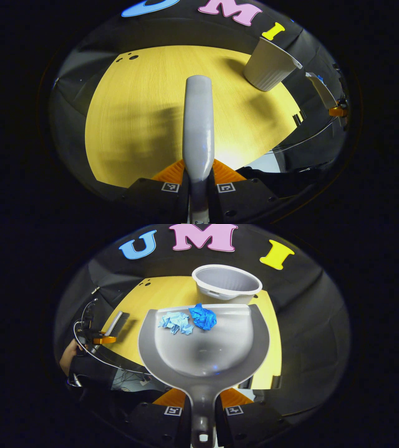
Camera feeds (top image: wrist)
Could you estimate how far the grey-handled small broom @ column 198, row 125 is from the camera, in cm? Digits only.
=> 11.2
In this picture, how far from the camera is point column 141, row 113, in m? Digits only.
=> 0.234
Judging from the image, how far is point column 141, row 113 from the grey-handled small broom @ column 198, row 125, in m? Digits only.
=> 0.196
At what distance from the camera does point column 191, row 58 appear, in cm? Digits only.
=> 38.7
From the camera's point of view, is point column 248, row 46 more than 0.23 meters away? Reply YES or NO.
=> YES
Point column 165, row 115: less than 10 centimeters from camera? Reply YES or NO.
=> NO
